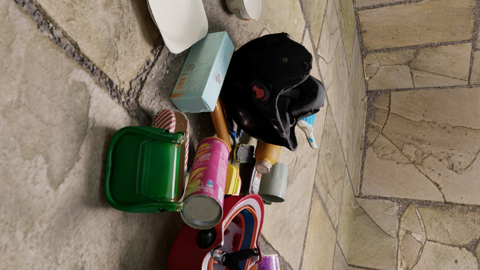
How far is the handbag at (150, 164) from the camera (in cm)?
52.0
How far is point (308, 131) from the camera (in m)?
1.42
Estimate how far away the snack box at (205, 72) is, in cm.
69.2
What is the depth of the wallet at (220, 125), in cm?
75.8
